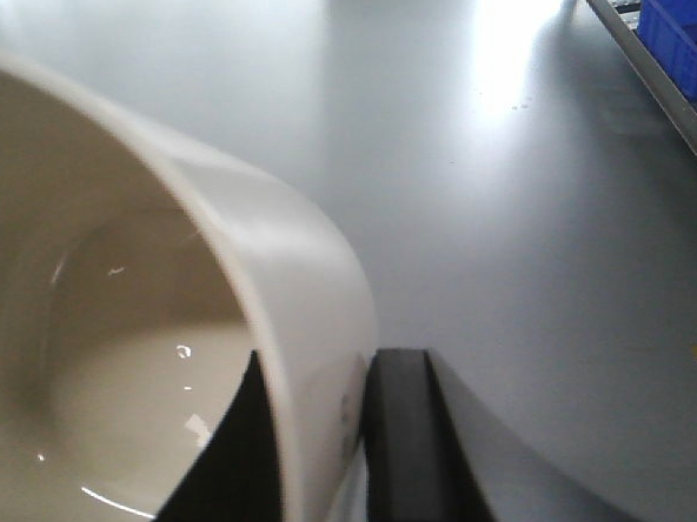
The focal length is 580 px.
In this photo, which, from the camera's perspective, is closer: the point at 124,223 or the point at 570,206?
the point at 124,223

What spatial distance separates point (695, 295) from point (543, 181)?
0.482m

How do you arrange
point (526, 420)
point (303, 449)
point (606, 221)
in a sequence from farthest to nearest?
point (606, 221)
point (526, 420)
point (303, 449)

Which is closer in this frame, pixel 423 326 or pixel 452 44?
pixel 423 326

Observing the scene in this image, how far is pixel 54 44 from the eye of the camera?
7.596 feet

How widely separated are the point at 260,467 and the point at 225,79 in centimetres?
215.2

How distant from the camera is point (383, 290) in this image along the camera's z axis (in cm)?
138.7

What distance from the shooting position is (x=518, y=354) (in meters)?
1.253

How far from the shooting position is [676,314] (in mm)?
1305

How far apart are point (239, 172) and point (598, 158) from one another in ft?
5.794

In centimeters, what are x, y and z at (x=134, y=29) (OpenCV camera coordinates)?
(-88.0, -95.5, 236.9)

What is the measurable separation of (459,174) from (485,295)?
1.464ft

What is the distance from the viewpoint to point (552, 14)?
231.7 centimetres

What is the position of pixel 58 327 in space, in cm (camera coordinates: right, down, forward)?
(-7.8, 1.8, 15.8)

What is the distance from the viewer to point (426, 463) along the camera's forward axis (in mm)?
85

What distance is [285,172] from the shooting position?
1.703 meters

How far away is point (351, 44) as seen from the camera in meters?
2.224

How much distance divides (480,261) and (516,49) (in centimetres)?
109.0

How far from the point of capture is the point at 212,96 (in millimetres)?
1999

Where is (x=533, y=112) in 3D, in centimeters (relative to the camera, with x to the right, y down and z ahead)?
(59.2, -47.7, 185.8)

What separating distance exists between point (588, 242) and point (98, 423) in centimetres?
146.9

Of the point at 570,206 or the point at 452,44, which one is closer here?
the point at 570,206

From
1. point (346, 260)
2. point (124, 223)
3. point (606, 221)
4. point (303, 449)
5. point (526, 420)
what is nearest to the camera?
point (303, 449)
